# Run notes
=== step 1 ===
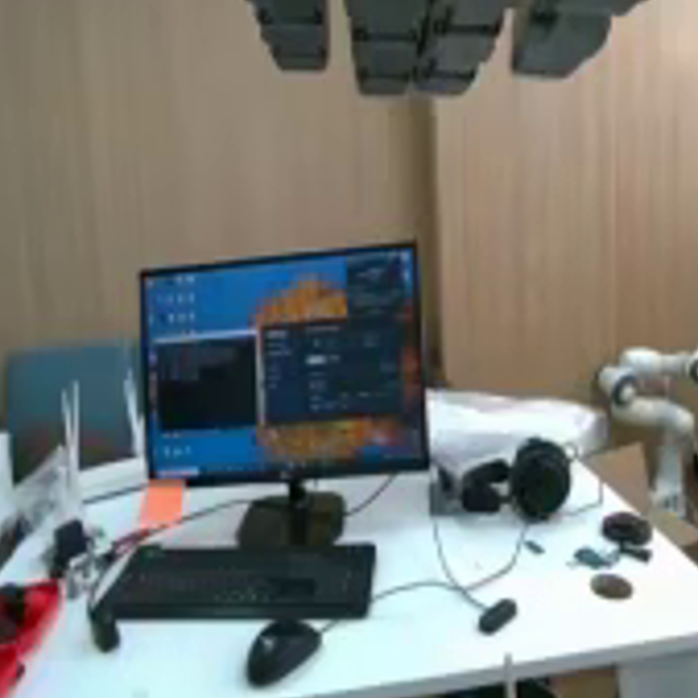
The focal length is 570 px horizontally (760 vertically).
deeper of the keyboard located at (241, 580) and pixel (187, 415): pixel (187, 415)
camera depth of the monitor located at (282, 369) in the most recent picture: 108.6 cm
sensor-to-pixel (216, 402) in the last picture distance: 109.9 cm
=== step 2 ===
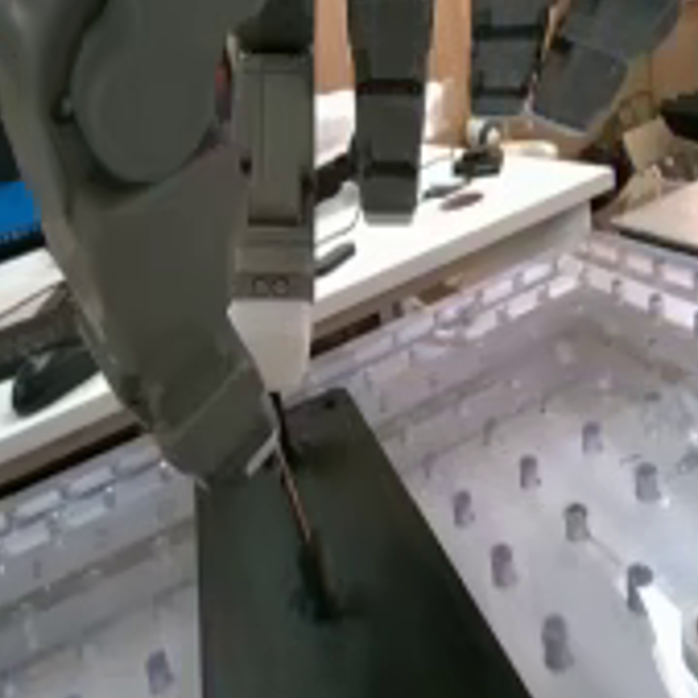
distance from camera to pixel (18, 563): 23.5 cm
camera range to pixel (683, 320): 23.7 cm
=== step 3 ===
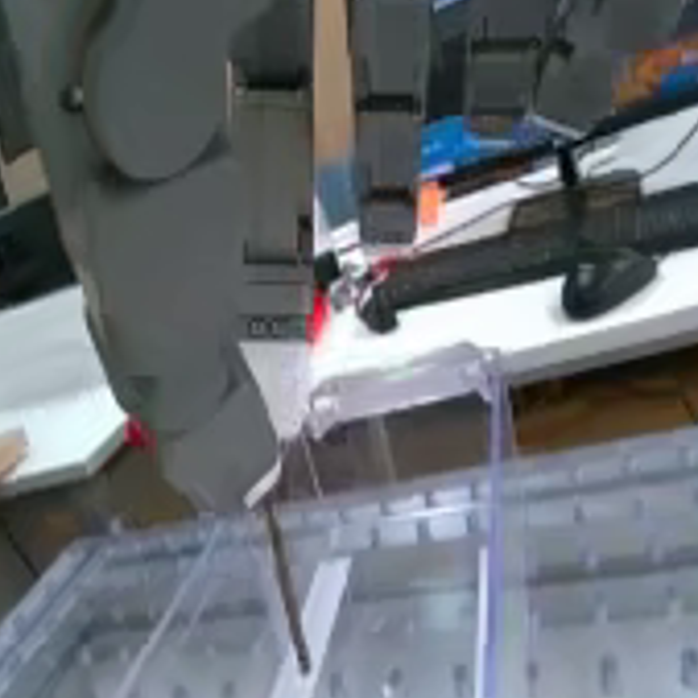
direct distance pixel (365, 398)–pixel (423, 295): 51.1 cm
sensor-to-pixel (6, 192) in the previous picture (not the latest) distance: 84.6 cm
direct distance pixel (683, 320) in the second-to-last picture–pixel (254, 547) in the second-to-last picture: 18.9 cm
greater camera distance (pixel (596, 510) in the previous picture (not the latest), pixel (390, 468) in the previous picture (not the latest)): pixel (390, 468) in the previous picture (not the latest)
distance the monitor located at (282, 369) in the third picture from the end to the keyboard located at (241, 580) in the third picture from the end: 29.7 cm
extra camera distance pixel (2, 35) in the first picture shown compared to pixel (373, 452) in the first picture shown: 137.7 cm
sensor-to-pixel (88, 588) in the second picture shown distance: 21.0 cm
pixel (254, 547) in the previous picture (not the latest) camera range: 18.6 cm
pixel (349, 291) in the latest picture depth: 94.1 cm
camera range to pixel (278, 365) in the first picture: 108.7 cm
